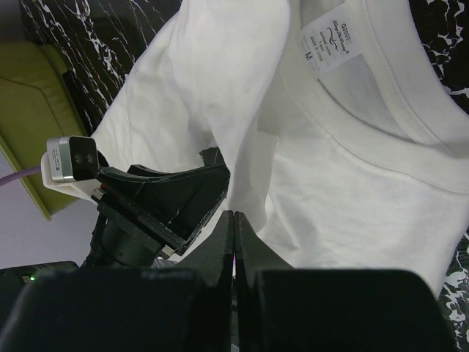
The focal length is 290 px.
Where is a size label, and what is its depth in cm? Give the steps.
Location: (330, 43)
Edge pixels: (318, 18), (343, 63)
Size in pixels = sqrt((343 - 318)**2 + (63 - 18)**2) = 51 px
Physical size ~ 2.9 cm
Depth = focal length * physical size / size in pixels = 290 * 2.9 / 51 = 16.5 cm
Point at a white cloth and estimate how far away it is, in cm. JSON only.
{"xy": [357, 177], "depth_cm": 20.5}
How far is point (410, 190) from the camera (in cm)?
18.1
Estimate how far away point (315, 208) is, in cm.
25.1
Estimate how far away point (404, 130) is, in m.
0.169
